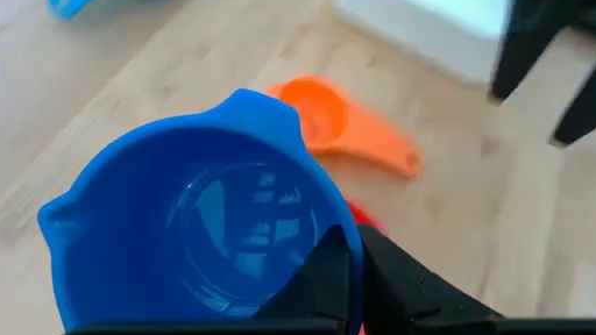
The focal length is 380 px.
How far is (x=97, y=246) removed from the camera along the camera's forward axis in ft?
0.361

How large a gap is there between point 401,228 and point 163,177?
8.20 inches

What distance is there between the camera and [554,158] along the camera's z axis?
1.111ft

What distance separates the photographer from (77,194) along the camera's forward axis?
101mm

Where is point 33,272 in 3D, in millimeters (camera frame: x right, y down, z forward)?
(-163, 65, 237)

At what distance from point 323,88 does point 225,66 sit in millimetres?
91

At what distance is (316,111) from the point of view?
0.305m

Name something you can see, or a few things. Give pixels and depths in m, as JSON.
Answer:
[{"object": "blue measuring cup", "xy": [192, 229], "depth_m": 0.132}]

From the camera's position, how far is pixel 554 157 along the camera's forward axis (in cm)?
33.9

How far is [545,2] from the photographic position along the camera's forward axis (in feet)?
0.549

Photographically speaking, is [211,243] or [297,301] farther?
[211,243]

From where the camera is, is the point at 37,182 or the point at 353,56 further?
the point at 353,56

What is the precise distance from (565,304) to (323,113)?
240mm

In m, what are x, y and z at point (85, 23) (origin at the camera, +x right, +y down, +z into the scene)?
(-0.179, -0.121, 0.328)

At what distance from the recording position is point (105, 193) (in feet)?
0.353

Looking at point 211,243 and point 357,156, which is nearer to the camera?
point 211,243

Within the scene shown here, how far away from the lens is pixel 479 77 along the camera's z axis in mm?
354

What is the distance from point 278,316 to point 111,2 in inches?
14.47
